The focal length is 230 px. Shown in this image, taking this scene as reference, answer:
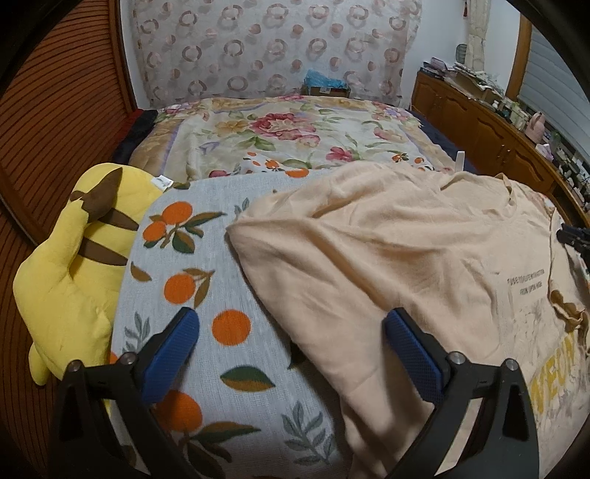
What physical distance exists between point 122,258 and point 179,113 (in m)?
0.884

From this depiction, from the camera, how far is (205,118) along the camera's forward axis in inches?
32.52

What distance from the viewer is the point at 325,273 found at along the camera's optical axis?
0.379 feet

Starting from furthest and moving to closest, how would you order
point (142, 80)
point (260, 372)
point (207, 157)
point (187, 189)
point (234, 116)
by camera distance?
1. point (142, 80)
2. point (234, 116)
3. point (207, 157)
4. point (187, 189)
5. point (260, 372)

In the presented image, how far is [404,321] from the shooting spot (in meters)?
0.090

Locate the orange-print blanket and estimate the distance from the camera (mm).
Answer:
(207,295), 122 mm

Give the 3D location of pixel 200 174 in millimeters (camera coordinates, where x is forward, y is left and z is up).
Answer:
(588, 264, 203)

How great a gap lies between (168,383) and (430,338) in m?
0.108

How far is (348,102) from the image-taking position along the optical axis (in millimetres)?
1020

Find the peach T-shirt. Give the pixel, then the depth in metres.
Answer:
[406,251], 0.127 metres

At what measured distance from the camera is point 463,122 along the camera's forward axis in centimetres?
113.1

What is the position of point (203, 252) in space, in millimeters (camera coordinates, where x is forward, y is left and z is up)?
(139, 58, -5)

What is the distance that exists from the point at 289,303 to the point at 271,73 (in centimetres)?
189.6

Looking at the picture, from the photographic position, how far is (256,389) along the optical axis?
9.4 cm

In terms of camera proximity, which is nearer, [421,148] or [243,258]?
[243,258]

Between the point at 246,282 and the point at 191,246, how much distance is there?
0.048 m

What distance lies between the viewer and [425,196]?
0.169 meters

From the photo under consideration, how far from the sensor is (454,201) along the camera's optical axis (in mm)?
173

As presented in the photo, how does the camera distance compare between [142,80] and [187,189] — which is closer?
[187,189]

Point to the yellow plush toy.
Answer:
(70, 273)
